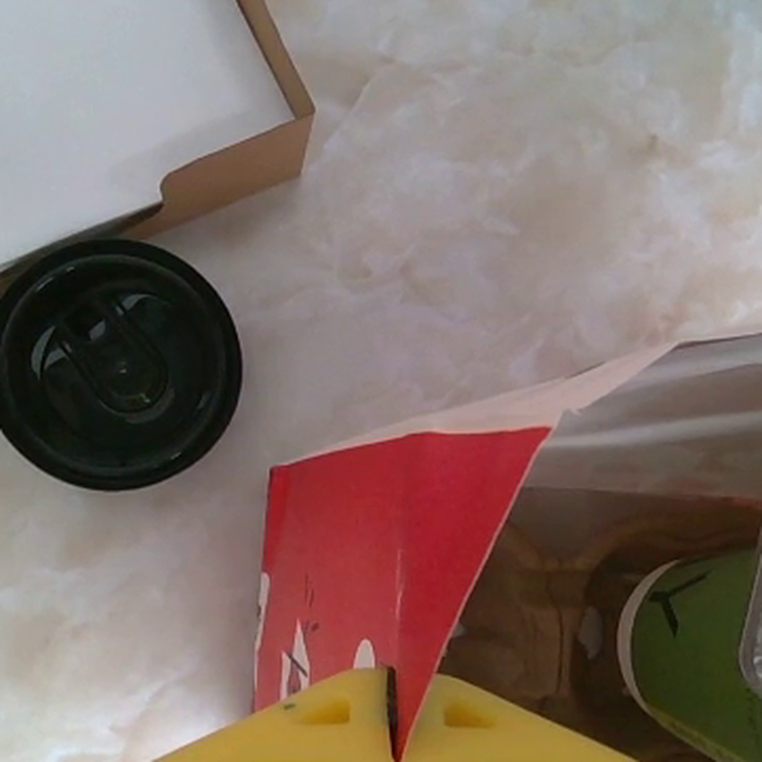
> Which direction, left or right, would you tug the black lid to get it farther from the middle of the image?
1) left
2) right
1)
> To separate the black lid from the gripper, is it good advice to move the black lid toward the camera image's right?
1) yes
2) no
2)
